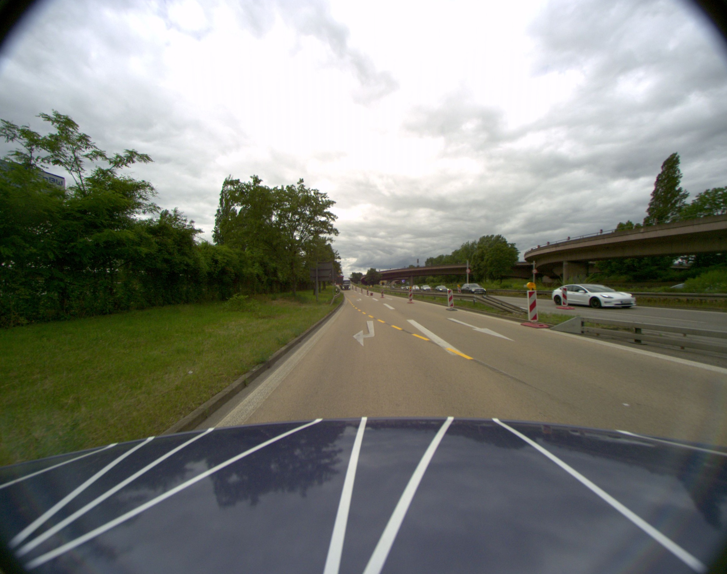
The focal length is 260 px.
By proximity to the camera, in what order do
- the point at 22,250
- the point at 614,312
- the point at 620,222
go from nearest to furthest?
the point at 22,250 < the point at 614,312 < the point at 620,222

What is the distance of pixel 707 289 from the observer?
13.0 meters

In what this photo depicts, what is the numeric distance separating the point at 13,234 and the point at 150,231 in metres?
4.63

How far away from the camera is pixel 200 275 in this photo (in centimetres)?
1537

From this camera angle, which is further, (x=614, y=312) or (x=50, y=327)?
(x=614, y=312)

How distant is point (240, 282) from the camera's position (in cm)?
2223

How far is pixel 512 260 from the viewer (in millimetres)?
70166

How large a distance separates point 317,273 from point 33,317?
67.9ft

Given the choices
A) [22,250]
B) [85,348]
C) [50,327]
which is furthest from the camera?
[50,327]

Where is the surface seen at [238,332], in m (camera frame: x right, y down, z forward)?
(-4.21, 1.42, 8.52)

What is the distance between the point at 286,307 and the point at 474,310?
1222 centimetres

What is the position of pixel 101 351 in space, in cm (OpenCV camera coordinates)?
(-597, 139, 579)

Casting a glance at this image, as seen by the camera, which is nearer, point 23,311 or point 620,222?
point 23,311

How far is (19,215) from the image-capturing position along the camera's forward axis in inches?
257

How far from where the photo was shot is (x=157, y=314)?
1082 cm

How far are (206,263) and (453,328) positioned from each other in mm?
14359

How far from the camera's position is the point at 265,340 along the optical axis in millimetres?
7178

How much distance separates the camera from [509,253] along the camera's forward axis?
69226 millimetres

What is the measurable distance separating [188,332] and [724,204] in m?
58.9

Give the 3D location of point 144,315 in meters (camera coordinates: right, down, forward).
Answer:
(-8.59, 1.01, 9.96)

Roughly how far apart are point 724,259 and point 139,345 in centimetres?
6358

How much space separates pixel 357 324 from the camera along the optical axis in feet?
37.9

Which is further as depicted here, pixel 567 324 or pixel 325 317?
pixel 325 317
